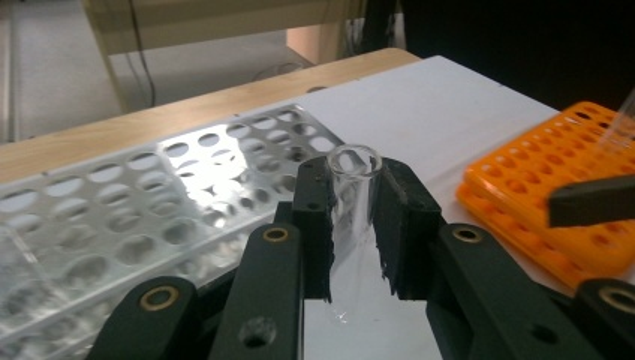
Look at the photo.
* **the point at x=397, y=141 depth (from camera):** 0.382 m
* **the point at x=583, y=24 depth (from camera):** 0.835 m
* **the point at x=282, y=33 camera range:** 2.401 m
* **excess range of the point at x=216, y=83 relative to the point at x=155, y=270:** 1.640 m
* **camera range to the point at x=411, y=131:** 0.400 m
